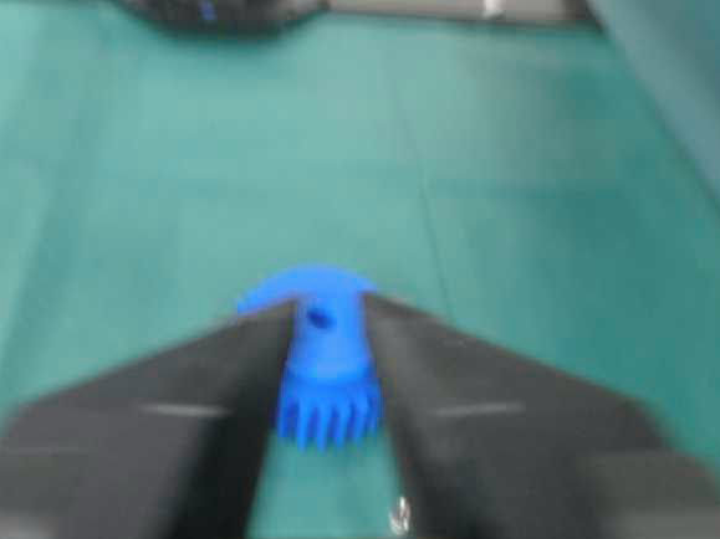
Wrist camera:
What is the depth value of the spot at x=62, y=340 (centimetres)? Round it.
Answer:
It's 38 centimetres away.
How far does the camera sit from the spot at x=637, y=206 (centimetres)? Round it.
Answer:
49 centimetres from the camera.
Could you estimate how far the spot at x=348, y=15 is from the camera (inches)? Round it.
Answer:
25 inches or so.
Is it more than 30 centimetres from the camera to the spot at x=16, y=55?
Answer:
yes
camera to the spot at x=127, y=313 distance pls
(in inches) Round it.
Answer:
Estimated at 16 inches.
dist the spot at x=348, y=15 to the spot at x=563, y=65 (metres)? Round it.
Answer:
The distance is about 0.17 metres.
